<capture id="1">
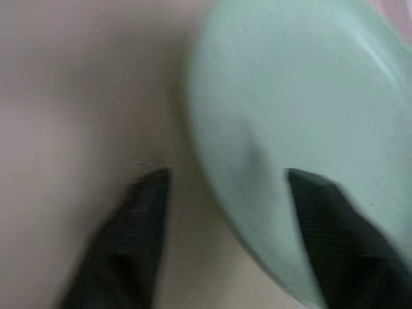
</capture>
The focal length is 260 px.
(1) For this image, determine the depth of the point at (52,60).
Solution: 8.8 cm.
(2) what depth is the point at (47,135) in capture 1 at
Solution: 8.3 cm.
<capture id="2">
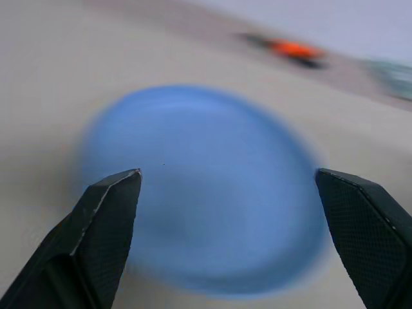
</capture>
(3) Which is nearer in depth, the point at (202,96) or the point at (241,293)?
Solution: The point at (241,293).
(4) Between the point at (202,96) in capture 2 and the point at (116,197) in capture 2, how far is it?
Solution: 21.1 cm.
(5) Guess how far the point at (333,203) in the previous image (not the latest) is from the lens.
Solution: 7.5 cm.
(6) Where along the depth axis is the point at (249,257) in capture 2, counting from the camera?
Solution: 16.8 cm.
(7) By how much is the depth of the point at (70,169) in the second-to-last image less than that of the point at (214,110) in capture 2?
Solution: 18.7 cm.
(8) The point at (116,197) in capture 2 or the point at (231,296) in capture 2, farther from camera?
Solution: The point at (231,296) in capture 2.
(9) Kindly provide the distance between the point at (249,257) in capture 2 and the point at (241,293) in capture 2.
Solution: 2.5 cm.
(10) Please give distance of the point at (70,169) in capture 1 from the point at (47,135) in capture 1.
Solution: 1.3 cm.
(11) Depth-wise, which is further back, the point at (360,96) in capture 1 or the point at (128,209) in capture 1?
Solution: The point at (360,96) in capture 1.
